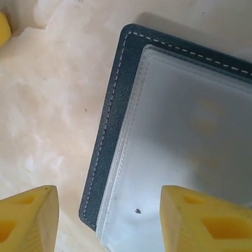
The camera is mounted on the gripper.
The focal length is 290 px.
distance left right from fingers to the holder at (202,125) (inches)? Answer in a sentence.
The horizontal offset in the image from the tool tip to the holder at (202,125) is 1.2 inches right.
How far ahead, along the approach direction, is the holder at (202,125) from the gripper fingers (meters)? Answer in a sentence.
Measured along the approach axis, the fingertips are short of the holder at (202,125) by 0.013 meters.
